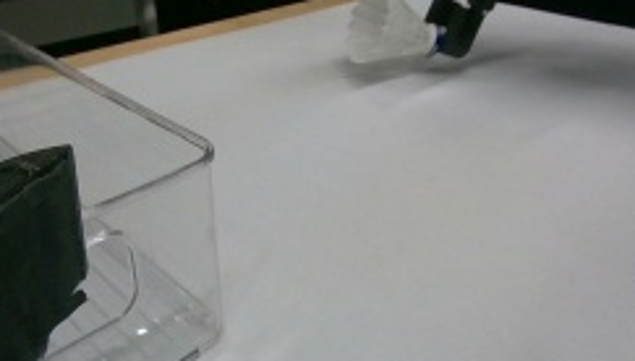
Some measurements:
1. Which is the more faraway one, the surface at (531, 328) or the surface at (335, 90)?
The surface at (335, 90), it's more distant.
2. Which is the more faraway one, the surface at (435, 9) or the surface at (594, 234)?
The surface at (435, 9), it's more distant.
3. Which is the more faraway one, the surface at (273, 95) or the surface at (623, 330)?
The surface at (273, 95), it's more distant.
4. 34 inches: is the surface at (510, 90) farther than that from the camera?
no
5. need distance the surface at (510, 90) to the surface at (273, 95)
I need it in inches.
Straight line: 7.1 inches.
